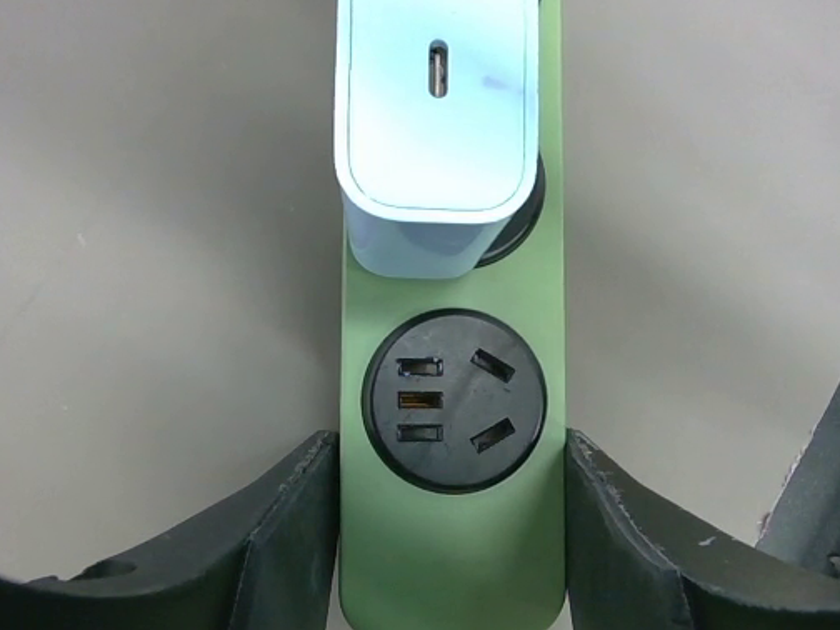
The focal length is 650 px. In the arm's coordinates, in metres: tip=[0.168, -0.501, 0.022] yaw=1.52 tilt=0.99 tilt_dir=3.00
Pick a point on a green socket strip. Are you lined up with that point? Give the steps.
Green socket strip: pixel (439, 567)
Spot straight below the gripper: (449, 448)
Error right in the image ≈ -0.005 m
Error up in the image ≈ -0.023 m
Image right, in the arm's axes = (cos(yaw), sin(yaw)) = (cos(1.52), sin(1.52)) = (0.051, 0.999)
Image up, in the arm's axes = (-sin(yaw), cos(yaw)) = (-0.999, 0.051)
Move = error right · image right + error up · image up = -0.005 · (0.051, 0.999) + (-0.023) · (-0.999, 0.051) = (0.023, -0.006) m
New position = tip + move = (0.168, -0.501) + (0.023, -0.006) = (0.191, -0.507) m
Length of the move = √(0.023² + (-0.006)²) = 0.024 m
Lined up (within 0.02 m)? 0.024 ≥ 0.02, so no
